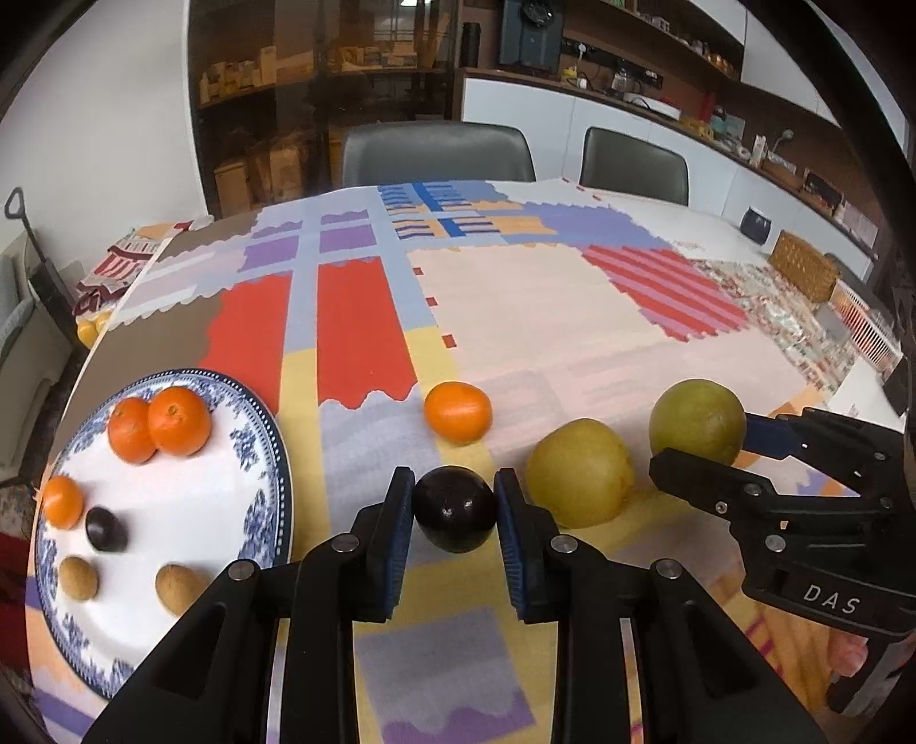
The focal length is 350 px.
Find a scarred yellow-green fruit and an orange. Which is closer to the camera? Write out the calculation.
Scarred yellow-green fruit: pixel (580, 474), depth ~ 12.8 cm
Orange: pixel (456, 409), depth ~ 17.0 cm
Compare the depths: 12.8 < 17.0
Closer to the camera: scarred yellow-green fruit
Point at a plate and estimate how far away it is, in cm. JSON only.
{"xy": [205, 510], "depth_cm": 14.1}
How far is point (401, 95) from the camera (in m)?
0.886
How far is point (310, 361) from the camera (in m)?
0.220
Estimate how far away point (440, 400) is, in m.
0.173
